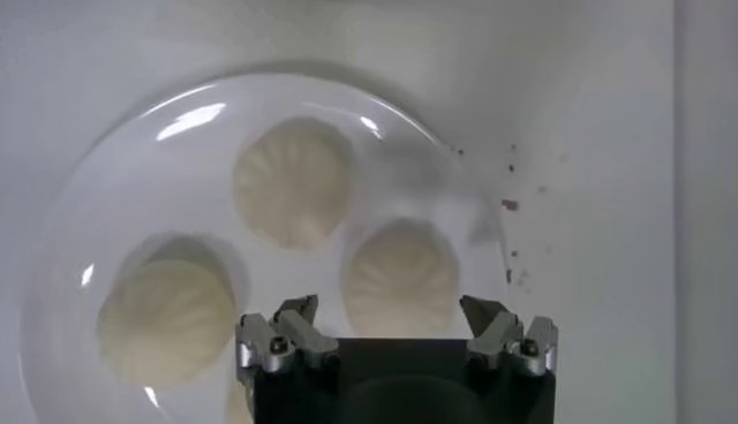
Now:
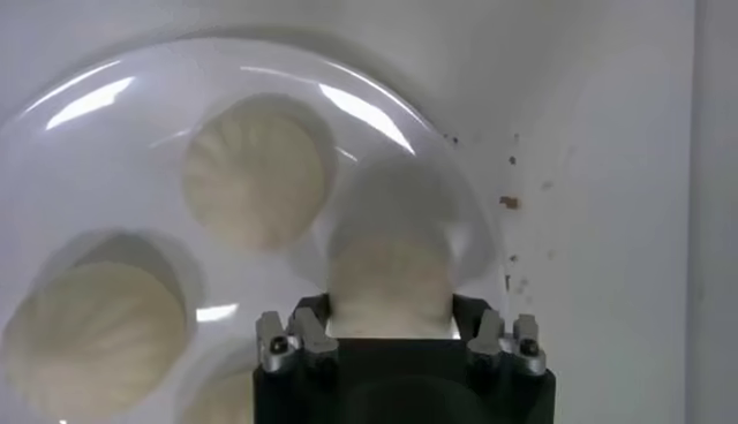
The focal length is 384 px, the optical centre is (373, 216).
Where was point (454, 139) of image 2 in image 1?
[460, 151]
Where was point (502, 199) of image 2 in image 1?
[503, 202]
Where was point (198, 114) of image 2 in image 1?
[244, 136]
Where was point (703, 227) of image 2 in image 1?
[689, 224]
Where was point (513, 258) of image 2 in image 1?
[514, 254]
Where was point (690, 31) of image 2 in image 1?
[668, 50]
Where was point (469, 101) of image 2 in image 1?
[471, 118]
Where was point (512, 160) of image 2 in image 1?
[511, 168]
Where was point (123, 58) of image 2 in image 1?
[186, 93]
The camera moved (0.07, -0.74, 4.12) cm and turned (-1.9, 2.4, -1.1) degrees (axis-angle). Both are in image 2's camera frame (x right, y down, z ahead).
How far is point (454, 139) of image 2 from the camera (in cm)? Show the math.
Match in image 1: (460, 151)
Lens distortion: small
Without the rotation = (460, 151) rotated by (1.9, -2.4, 1.1) degrees = (445, 140)
Disparity in x = 445 − 454 = -9 px, too small to triangulate
Depth by eye ≈ 25.6 cm
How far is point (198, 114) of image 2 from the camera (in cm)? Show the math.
Match in image 1: (244, 136)
Lens distortion: small
Without the rotation = (244, 136) rotated by (1.9, -2.4, 1.1) degrees = (226, 119)
Disparity in x = 226 − 198 = 28 px
Pixels from centre = 226 − 373 = -147 px
Depth = (focal length × move right − pixels from centre × move ahead) ÷ disparity = (384 × 0.07 − (-147) × 4.12) ÷ 28 = (26.88 − (-605.64)) ÷ 28 = 632.52 ÷ 28 = 22.6 cm
